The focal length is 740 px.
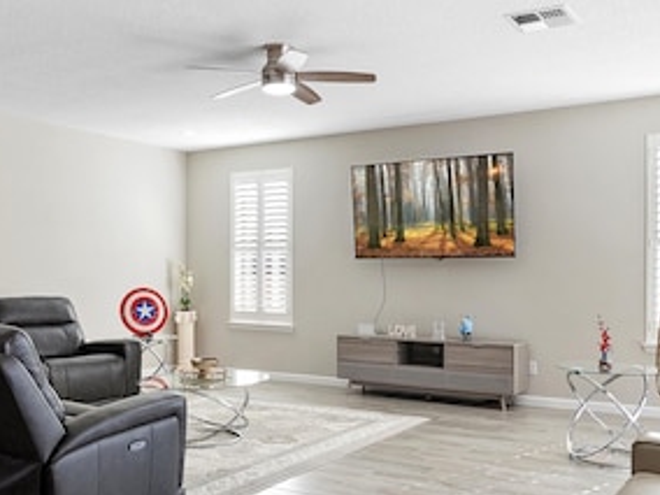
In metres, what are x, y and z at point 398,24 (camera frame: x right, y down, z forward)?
(0.40, -1.32, 4.42)

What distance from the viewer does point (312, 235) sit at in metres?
8.06

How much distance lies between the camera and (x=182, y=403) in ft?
11.5

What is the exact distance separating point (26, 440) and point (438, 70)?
12.4ft

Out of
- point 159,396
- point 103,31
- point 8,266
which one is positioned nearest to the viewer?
point 159,396

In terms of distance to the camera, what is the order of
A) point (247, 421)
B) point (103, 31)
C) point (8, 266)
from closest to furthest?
1. point (103, 31)
2. point (247, 421)
3. point (8, 266)

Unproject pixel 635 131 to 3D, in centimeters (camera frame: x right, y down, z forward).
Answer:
(256, -97, 631)

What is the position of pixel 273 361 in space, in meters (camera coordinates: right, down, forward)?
(-0.65, 1.29, 8.27)

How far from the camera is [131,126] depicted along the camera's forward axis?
741cm

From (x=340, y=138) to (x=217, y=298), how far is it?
241 cm

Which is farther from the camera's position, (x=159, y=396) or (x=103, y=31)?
(x=103, y=31)

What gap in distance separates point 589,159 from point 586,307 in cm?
129

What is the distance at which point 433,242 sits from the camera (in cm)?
708

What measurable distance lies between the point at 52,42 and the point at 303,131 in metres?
3.29

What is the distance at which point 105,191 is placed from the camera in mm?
7855

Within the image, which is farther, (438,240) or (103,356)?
(438,240)

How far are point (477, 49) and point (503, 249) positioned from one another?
232cm

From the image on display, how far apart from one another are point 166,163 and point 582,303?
193 inches

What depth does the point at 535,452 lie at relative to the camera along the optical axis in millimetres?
4911

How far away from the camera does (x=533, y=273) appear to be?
676cm

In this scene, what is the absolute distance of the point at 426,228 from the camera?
23.3ft

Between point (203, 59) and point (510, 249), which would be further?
point (510, 249)

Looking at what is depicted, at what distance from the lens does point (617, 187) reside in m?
6.37
